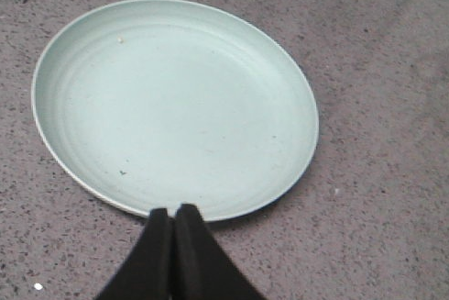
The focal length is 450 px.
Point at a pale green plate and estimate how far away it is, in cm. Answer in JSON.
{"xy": [169, 105], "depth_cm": 33.8}
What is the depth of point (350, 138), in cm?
35.6
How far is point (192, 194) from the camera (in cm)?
29.6
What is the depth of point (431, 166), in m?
0.35
